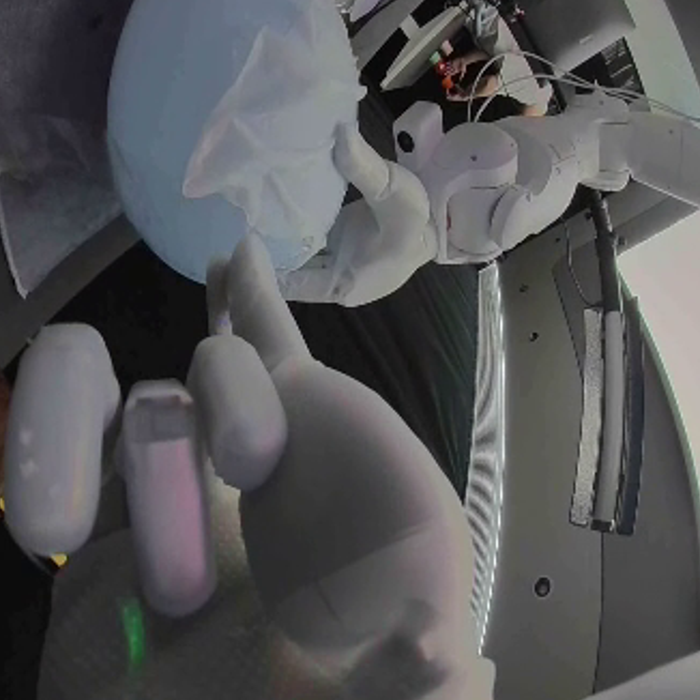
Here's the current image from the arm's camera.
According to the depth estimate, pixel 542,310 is 2.03 m from the camera.
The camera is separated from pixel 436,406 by 1.55 m.
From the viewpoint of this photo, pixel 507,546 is 1.25 m away.
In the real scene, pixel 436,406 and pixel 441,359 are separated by 0.27 m, point to point.
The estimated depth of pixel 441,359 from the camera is 1.72 m.
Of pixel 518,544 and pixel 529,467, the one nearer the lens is pixel 518,544.
